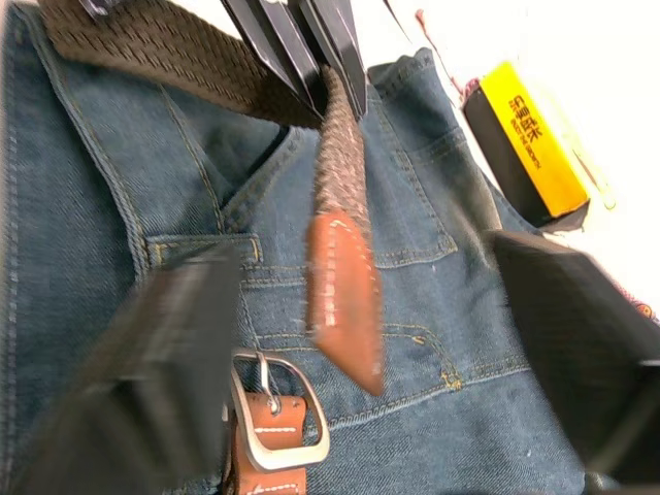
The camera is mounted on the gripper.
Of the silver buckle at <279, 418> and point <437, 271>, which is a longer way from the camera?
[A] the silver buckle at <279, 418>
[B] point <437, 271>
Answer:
[B]
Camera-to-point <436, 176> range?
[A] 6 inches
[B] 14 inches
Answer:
[B]
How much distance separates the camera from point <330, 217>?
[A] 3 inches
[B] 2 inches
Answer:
[A]
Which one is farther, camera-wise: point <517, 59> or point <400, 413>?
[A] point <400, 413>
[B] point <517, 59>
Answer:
[B]
